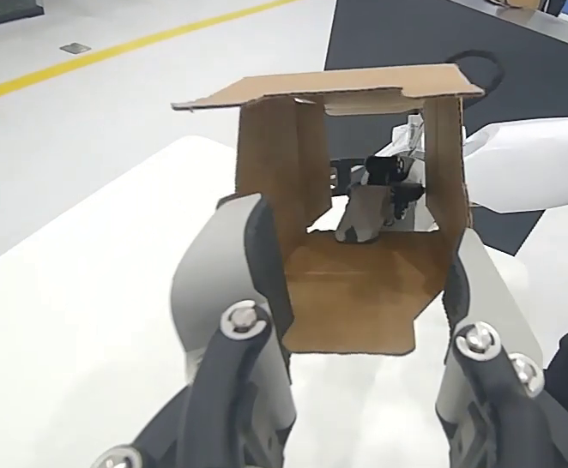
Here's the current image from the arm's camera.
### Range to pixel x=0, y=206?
About 1483 millimeters.

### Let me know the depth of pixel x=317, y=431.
About 379 millimeters.

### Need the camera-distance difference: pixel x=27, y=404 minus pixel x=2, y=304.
About -68 millimeters.

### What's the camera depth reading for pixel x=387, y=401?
About 404 millimeters.

